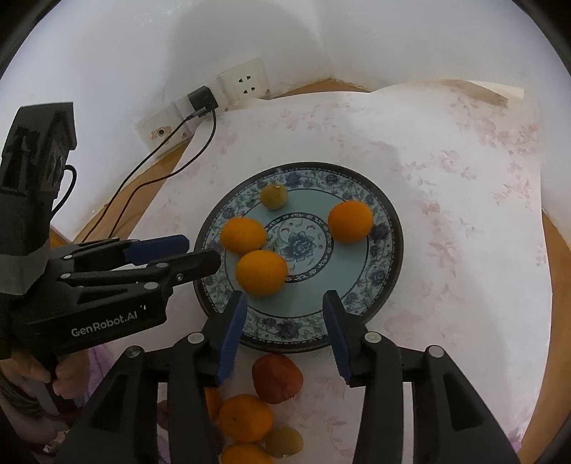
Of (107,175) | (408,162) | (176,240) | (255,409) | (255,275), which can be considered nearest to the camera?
(255,409)

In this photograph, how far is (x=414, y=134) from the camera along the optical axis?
0.230m

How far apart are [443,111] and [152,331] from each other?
1.414 feet

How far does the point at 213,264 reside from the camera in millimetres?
146

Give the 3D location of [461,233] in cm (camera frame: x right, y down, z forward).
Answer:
(15.7, -0.5, 15.1)

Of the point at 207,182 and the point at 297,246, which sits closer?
the point at 297,246

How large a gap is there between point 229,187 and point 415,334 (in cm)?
24.3

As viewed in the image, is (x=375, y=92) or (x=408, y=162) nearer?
(x=408, y=162)

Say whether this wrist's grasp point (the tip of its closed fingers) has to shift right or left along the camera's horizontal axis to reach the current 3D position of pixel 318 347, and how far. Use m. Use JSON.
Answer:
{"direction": "right", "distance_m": 0.018}

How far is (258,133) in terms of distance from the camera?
29.6 cm

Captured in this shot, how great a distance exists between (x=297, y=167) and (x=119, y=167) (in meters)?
0.381

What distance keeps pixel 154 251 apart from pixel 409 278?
201 millimetres

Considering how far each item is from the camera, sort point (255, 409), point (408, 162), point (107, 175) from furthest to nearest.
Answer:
point (107, 175)
point (408, 162)
point (255, 409)

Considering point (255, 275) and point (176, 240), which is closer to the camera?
point (255, 275)

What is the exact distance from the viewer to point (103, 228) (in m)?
0.311

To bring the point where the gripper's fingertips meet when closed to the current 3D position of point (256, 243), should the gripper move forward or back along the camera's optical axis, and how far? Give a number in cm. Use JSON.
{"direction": "forward", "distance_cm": 4.4}

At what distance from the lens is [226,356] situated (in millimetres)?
74

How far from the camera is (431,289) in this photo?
0.137m

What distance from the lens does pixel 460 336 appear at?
11.1 cm

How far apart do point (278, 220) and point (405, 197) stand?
0.410 feet

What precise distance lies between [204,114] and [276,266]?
0.298 meters

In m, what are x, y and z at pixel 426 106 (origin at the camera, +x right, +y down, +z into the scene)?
(0.192, -0.184, 0.216)

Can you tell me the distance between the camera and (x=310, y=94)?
12.69 inches

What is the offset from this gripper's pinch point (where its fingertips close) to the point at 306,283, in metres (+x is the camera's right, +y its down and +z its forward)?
(0.013, -0.004, 0.034)

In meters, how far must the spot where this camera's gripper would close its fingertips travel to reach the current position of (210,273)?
0.057

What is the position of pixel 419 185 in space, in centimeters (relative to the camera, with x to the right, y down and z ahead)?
(13.5, -5.5, 18.9)

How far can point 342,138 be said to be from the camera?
0.256 m
